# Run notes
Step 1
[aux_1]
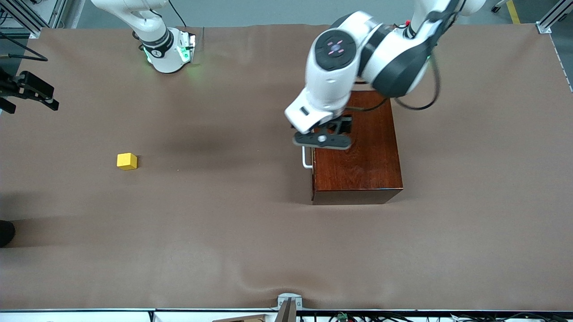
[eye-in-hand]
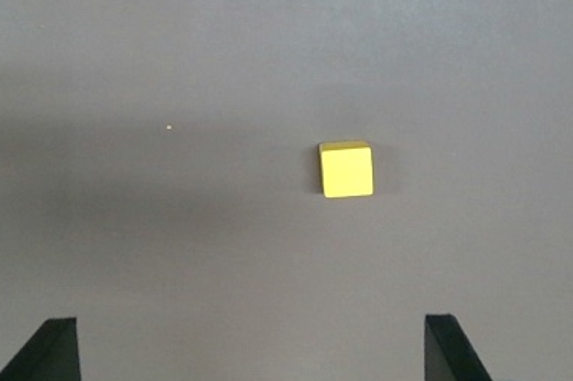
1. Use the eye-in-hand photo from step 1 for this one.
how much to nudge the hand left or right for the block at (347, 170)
7.2 centimeters right.
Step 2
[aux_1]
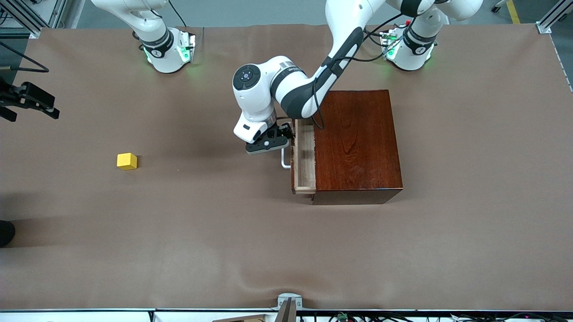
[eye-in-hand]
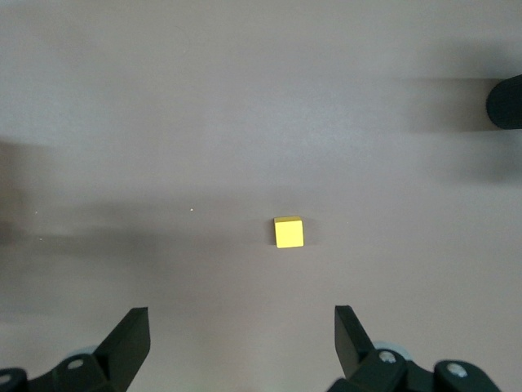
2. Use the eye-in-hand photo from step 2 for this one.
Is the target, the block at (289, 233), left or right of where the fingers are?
Right.
